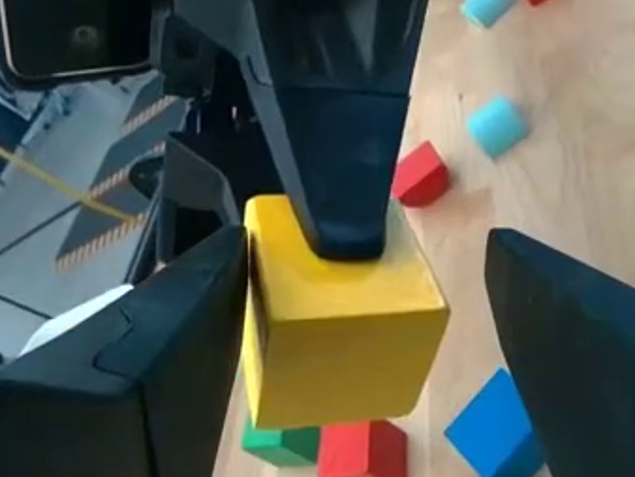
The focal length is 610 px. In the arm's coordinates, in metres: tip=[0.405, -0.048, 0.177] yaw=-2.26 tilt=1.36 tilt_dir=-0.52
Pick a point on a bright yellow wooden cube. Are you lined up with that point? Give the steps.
Bright yellow wooden cube: at (344, 325)
Where the gripper would land if lowered straight down: (376, 258)
Error right in the image ≈ -0.004 m
Error up in the image ≈ -0.016 m
Image right, in the arm's axes = (cos(yaw), sin(yaw)) = (cos(-2.26), sin(-2.26)) = (-0.636, -0.772)
Image up, in the arm's axes = (-sin(yaw), cos(yaw)) = (0.772, -0.636)
Move = error right × image right + error up × image up = -0.004 × (-0.636, -0.772) + (-0.016) × (0.772, -0.636) = (-0.010, 0.013) m
Target = tip + move = (0.405, -0.048) + (-0.010, 0.013) = (0.395, -0.035) m
Length of the move = √((-0.010)² + 0.013²) = 0.016 m
Lined up (within 0.02 m)? 0.016 < 0.02, so yes
